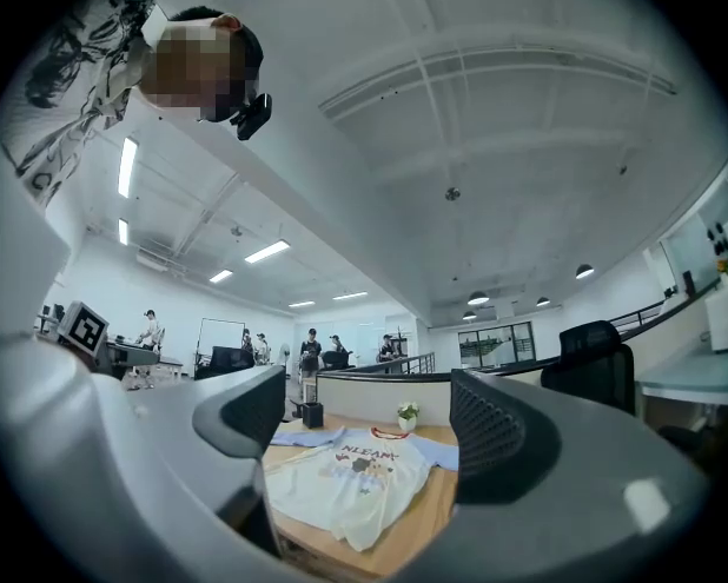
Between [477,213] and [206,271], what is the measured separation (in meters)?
7.576

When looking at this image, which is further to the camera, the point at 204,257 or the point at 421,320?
the point at 421,320

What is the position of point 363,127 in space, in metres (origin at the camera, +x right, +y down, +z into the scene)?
(-0.005, -2.029, 1.719)

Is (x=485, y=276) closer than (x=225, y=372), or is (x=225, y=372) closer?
(x=225, y=372)

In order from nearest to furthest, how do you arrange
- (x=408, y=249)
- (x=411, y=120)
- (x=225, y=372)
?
1. (x=225, y=372)
2. (x=411, y=120)
3. (x=408, y=249)

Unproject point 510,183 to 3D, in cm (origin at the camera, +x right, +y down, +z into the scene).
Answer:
(256.8, -186.2, 226.6)

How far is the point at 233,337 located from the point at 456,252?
593.5cm

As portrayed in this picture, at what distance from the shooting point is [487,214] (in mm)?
3024

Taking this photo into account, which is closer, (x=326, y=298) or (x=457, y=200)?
(x=457, y=200)

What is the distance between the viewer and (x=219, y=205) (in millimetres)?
2452

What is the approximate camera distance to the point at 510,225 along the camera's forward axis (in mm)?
3212

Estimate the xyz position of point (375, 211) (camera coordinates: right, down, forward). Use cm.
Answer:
(15.9, -113.0, 236.9)

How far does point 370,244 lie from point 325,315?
15.931 ft

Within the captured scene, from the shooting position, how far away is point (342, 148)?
5.617 ft

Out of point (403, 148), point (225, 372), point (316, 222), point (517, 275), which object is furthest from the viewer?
point (517, 275)

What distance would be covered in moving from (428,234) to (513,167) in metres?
2.089

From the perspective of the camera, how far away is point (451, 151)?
1.951 meters

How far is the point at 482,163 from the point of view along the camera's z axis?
2043 millimetres

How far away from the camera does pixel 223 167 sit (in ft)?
5.965

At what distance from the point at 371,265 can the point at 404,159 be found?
5.392 feet

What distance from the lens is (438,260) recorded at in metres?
4.621

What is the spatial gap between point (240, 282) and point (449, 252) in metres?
6.677

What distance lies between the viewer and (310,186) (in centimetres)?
120.1
